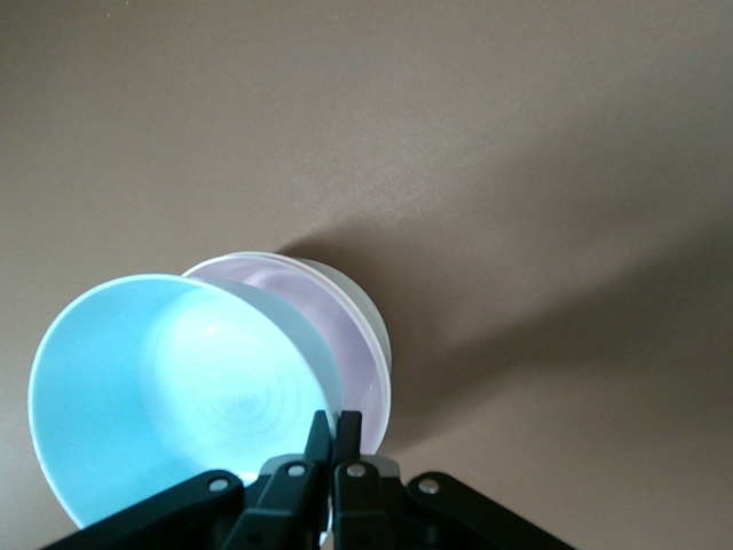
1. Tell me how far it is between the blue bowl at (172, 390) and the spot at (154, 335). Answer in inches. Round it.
1in
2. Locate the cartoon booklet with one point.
not in view
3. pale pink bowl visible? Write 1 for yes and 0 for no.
1
